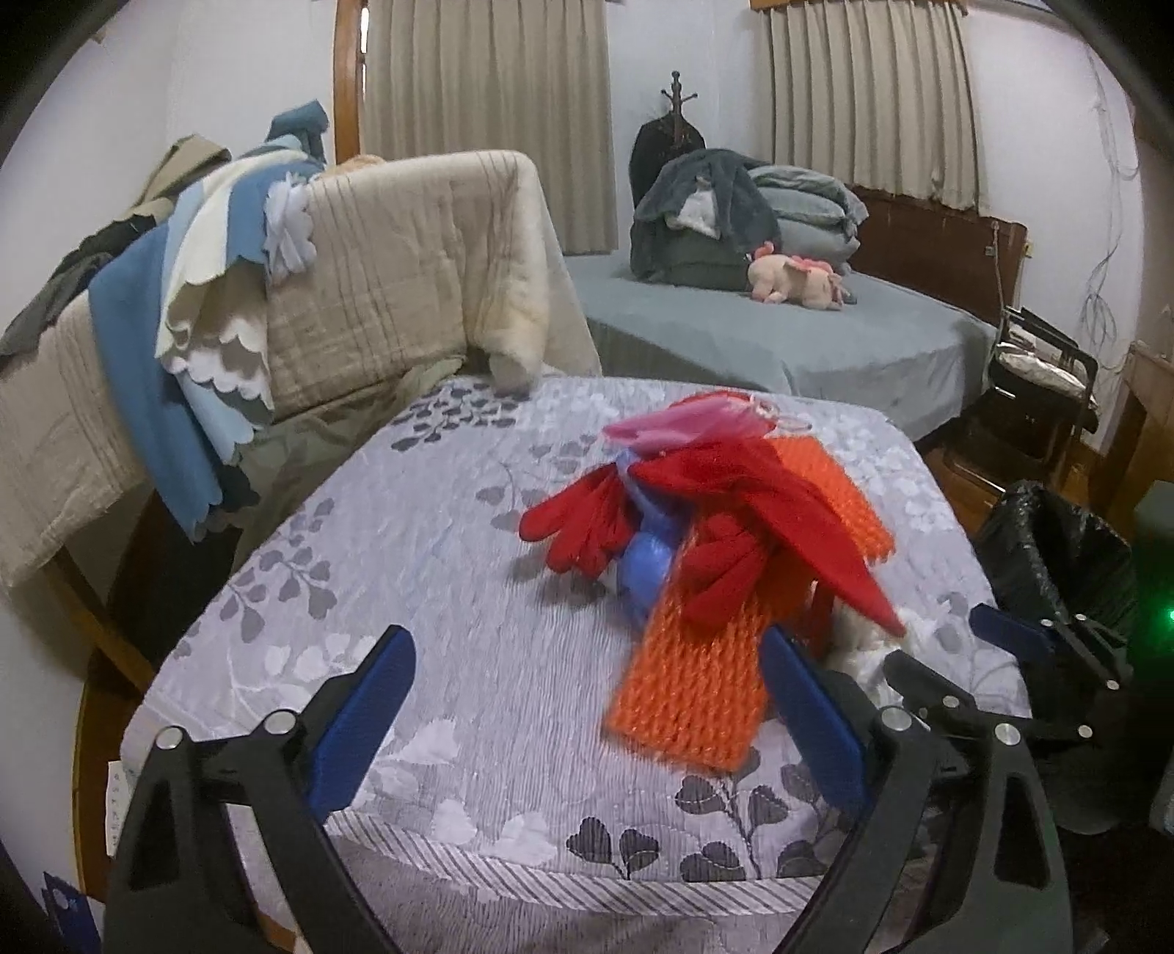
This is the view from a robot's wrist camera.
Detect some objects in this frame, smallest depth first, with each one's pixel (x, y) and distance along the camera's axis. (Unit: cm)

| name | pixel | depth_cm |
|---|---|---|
| bed | [495, 814] | 15.8 |
| orange knitted scarf | [692, 696] | 18.0 |
| red glove | [739, 476] | 20.1 |
| pink cloth | [703, 417] | 24.4 |
| red glove | [593, 519] | 24.6 |
| beige quilted blanket | [427, 260] | 46.0 |
| bed | [916, 359] | 93.8 |
| pink plush toy | [773, 278] | 112.0 |

